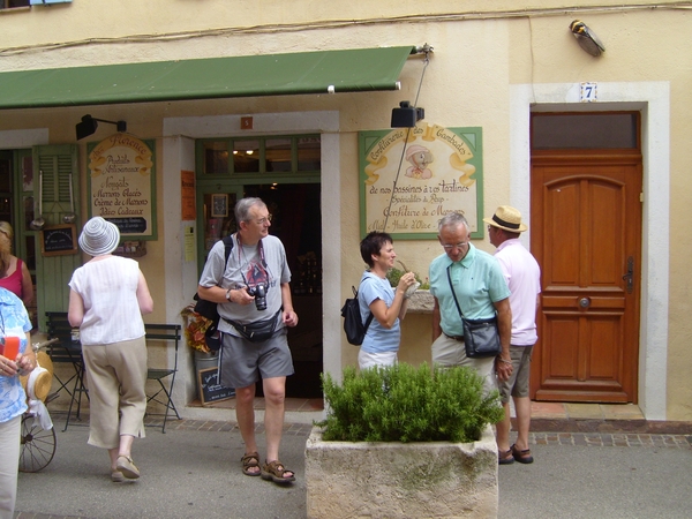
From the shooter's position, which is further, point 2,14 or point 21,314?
point 2,14

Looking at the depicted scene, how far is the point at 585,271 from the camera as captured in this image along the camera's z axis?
20.7ft

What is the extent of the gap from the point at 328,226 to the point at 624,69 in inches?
102

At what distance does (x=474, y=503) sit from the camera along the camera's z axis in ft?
13.3

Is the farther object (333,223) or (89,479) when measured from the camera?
(333,223)

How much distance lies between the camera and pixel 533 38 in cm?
603

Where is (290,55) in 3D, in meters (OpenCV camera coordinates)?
(-0.45, -1.64, 6.32)

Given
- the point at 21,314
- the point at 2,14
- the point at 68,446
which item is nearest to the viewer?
the point at 21,314

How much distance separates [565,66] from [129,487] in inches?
172

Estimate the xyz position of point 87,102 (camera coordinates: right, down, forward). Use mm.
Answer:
(-1898, -1154, 5734)

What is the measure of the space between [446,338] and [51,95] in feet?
11.6

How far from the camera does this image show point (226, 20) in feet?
21.6

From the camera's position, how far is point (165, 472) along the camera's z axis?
534 cm

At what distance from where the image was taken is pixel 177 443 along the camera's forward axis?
606 centimetres

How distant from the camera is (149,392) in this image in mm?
6805

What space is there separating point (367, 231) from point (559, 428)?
213 cm

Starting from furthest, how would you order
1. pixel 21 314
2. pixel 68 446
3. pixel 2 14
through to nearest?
pixel 2 14
pixel 68 446
pixel 21 314

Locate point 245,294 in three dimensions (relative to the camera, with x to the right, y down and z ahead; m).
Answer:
(-0.63, 0.22, 4.91)

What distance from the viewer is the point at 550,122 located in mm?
6363

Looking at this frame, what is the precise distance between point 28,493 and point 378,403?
2.49 m

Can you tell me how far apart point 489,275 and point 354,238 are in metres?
1.84

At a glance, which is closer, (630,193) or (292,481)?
(292,481)

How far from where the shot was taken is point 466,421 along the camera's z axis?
406cm
